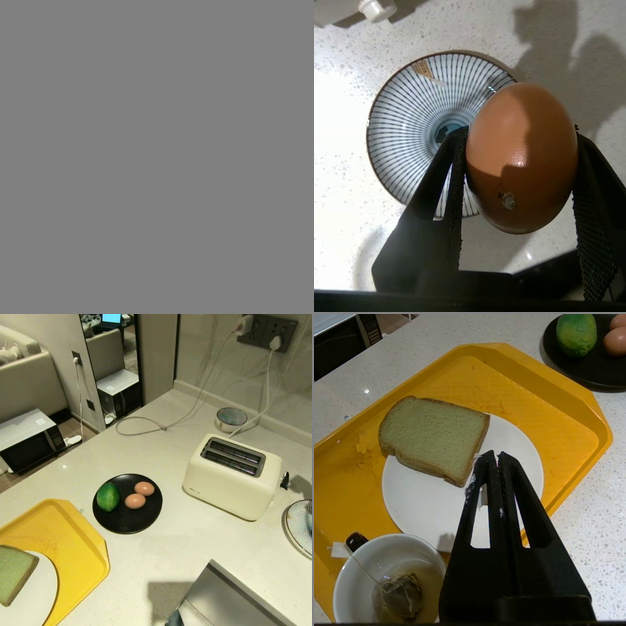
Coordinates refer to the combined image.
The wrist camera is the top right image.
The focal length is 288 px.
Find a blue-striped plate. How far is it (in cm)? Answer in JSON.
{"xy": [415, 122], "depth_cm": 28.8}
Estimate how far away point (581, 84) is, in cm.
31.7
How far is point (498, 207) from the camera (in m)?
0.11
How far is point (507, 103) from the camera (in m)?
0.11
